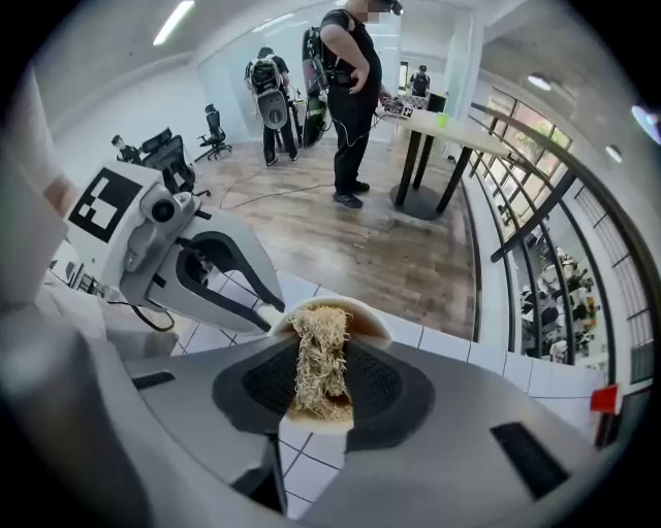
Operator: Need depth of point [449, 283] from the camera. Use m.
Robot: 0.93 m.
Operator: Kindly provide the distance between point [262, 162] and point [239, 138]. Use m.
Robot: 1.94 m.
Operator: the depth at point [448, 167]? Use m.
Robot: 1.74 m.
